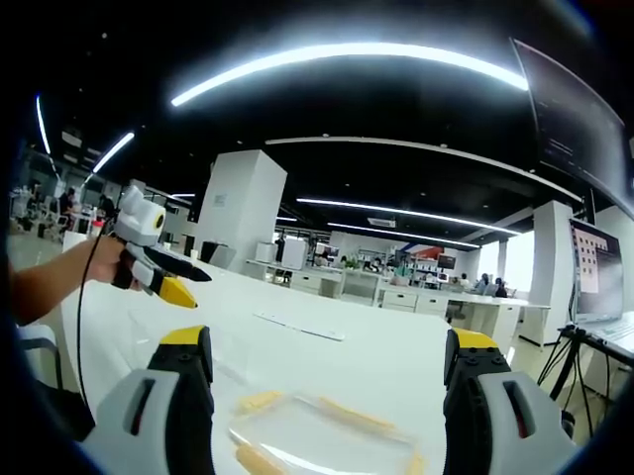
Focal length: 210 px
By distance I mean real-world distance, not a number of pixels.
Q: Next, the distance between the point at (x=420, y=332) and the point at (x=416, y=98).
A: Around 2.19 m.
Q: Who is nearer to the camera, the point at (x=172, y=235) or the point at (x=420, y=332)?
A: The point at (x=420, y=332).
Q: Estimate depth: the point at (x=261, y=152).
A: Around 3.14 m.
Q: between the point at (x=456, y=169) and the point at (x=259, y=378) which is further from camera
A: The point at (x=456, y=169).
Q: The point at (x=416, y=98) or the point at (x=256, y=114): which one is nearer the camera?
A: The point at (x=416, y=98).
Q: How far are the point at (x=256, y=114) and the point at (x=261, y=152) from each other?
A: Around 0.83 m.
